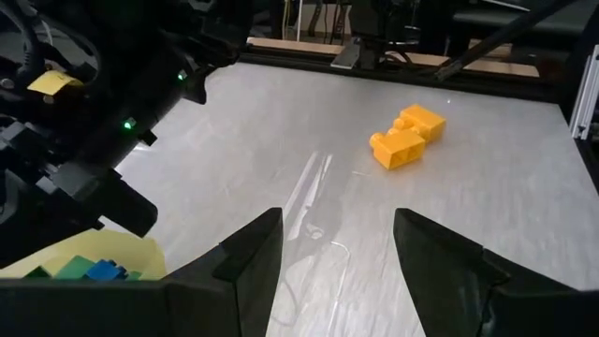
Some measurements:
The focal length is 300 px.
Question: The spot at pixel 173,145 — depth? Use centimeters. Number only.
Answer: 52.1

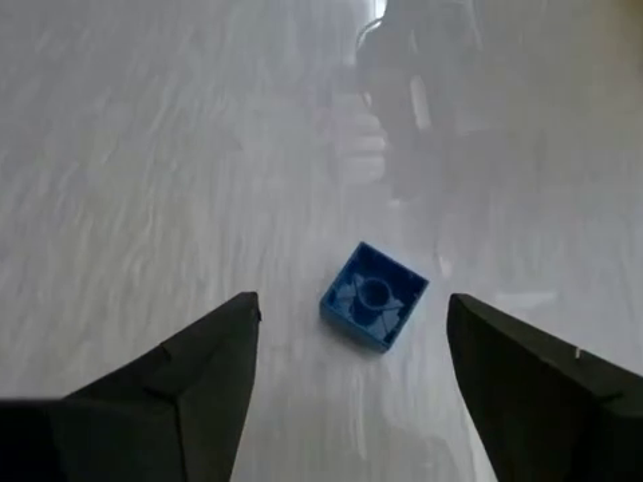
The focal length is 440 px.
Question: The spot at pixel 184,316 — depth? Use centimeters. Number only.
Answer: 19.7

